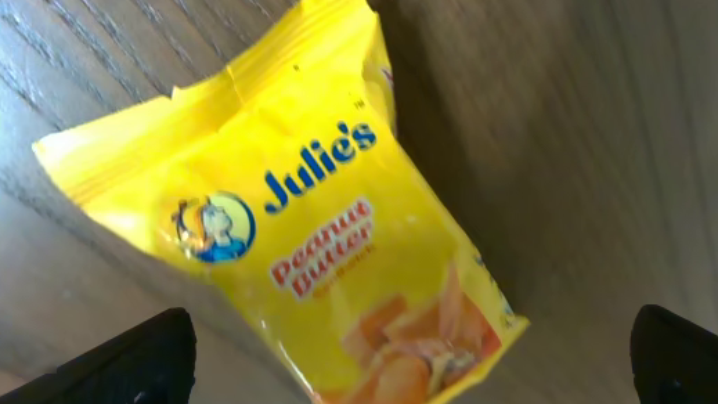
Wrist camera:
jaw alignment to the yellow packet	1.8 centimeters to the left, 2.2 centimeters up
